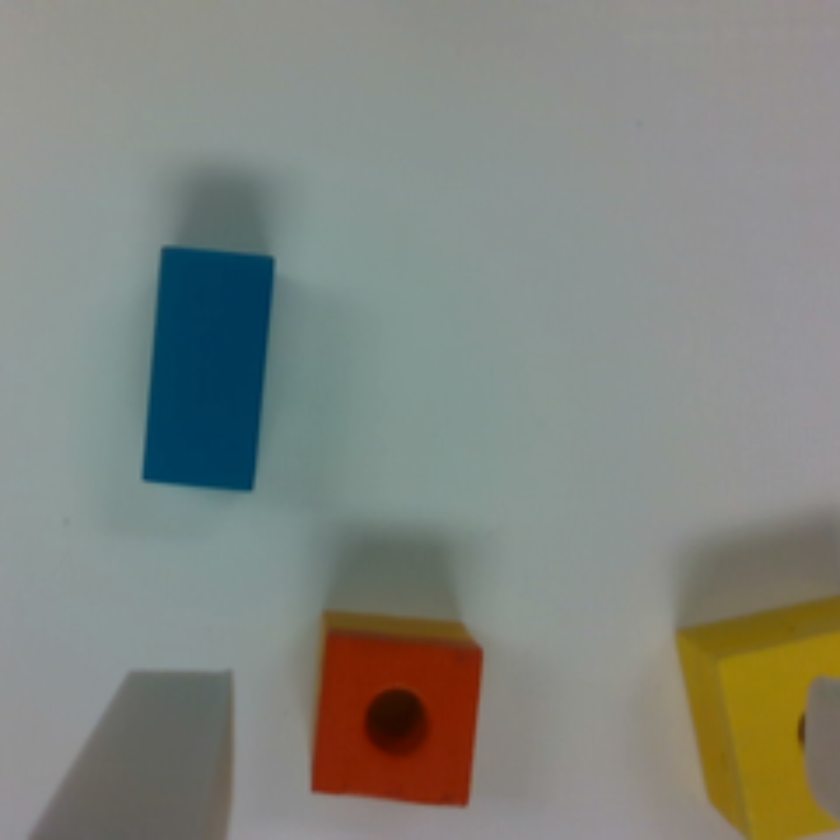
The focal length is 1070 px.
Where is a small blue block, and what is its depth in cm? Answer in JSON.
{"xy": [215, 292], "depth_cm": 27.3}
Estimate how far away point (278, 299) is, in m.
0.299
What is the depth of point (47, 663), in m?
0.301
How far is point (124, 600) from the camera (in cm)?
30.1
